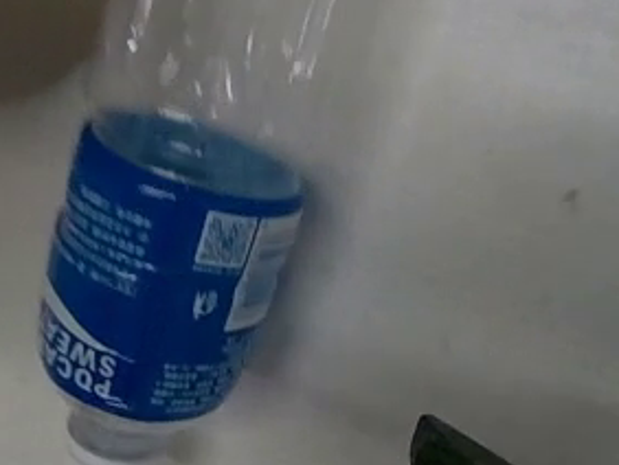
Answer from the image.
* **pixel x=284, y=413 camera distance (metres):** 0.270
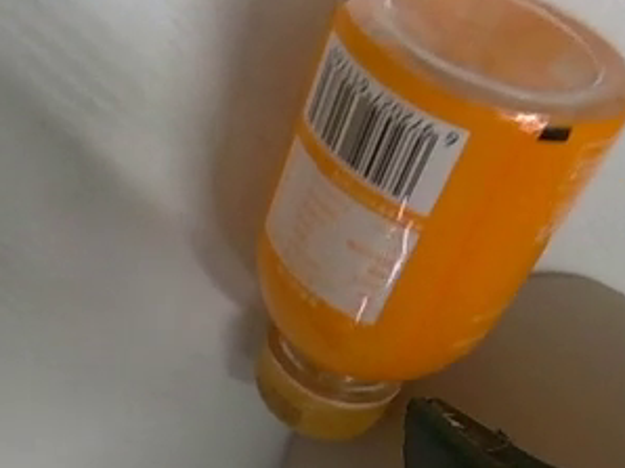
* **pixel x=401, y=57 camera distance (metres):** 0.155
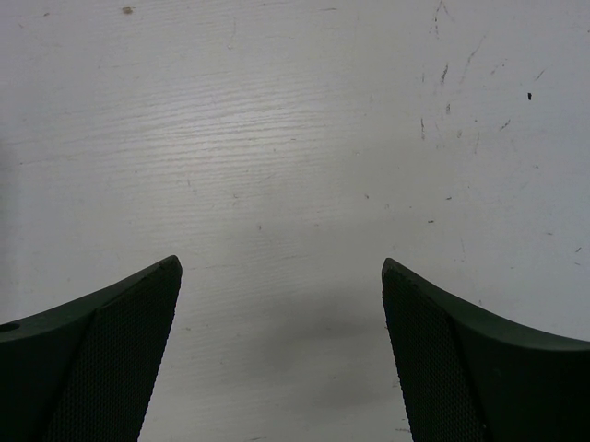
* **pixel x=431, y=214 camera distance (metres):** 0.269
